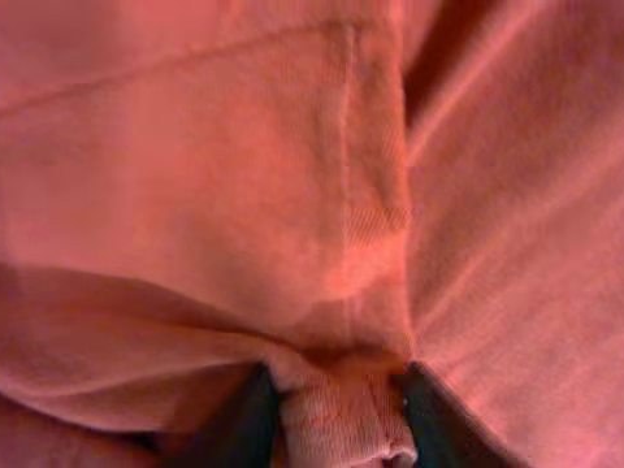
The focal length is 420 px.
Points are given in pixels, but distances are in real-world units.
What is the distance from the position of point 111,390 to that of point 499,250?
9.2 centimetres

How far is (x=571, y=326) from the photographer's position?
3.71 inches

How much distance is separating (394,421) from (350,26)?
7.8 centimetres

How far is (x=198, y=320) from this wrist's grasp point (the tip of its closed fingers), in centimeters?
3.4

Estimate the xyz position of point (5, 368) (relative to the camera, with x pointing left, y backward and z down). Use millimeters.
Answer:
(68, -99, 30)

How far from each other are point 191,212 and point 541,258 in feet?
0.248

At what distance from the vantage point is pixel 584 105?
0.253ft

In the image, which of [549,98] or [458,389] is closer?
[549,98]

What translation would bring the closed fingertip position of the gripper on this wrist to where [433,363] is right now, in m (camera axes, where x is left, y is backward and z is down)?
(-0.023, -0.004, -0.003)

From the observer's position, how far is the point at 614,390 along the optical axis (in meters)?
0.098

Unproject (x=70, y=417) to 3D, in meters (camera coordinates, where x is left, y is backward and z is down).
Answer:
(0.055, -0.101, 0.043)

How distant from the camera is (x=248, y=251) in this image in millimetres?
89

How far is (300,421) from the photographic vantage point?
0.087m

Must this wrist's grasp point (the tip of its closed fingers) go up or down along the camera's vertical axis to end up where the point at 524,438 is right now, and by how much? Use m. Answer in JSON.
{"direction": "down", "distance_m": 0.019}

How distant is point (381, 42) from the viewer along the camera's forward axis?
0.076 m

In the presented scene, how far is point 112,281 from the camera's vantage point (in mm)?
97

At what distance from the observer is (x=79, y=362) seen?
0.318 feet

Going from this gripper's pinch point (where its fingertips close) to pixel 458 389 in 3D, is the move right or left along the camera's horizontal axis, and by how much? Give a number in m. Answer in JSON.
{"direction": "right", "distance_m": 0.030}

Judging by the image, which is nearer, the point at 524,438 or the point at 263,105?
the point at 263,105

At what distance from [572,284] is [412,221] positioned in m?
0.040

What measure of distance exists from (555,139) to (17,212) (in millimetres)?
114

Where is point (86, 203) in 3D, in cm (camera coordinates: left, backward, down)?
(4.8, -9.3, -0.6)

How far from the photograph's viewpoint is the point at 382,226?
85mm

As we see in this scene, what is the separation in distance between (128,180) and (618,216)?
0.339ft
